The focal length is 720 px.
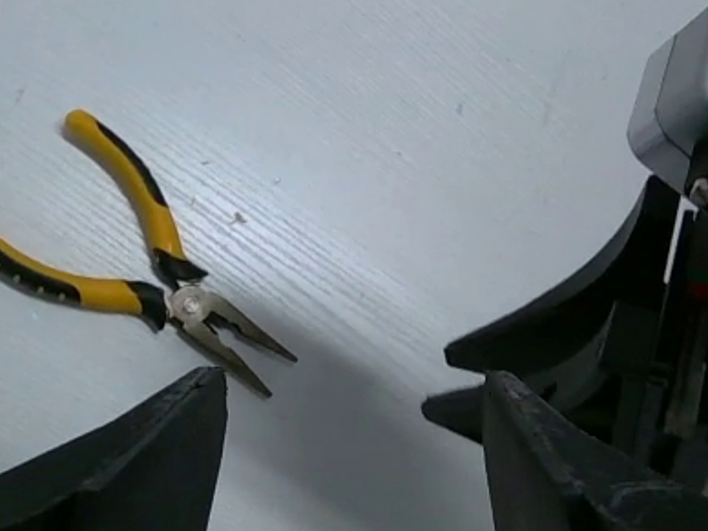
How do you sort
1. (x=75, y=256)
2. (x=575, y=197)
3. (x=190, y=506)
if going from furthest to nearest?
(x=575, y=197)
(x=75, y=256)
(x=190, y=506)

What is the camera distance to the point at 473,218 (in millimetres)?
425

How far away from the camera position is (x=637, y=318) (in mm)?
186

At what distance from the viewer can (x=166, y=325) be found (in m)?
0.349

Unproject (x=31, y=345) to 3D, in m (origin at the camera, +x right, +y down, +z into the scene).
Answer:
(-0.146, 0.037, 0.326)

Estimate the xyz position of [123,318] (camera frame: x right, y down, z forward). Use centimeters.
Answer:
(-11.0, 2.5, 34.3)

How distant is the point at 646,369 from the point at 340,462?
223 mm

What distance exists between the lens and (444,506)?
0.391 meters

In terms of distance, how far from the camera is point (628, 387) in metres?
0.184

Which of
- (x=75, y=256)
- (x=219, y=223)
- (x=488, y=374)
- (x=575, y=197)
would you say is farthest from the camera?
(x=575, y=197)

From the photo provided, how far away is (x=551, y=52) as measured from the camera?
1.533 ft

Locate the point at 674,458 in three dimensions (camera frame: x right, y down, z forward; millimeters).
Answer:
(90, 54, 194)

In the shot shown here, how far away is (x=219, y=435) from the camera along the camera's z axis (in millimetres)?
143

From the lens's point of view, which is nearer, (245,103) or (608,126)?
(245,103)

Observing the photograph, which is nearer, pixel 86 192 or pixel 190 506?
pixel 190 506

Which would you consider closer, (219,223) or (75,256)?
(75,256)

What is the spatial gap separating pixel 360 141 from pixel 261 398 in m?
0.152

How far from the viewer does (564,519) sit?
0.079 metres

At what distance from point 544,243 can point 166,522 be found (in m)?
0.368

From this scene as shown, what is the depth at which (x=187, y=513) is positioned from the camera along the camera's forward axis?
11.9cm

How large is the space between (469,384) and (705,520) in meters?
0.346

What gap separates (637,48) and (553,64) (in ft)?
0.253

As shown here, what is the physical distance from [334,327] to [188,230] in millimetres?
90
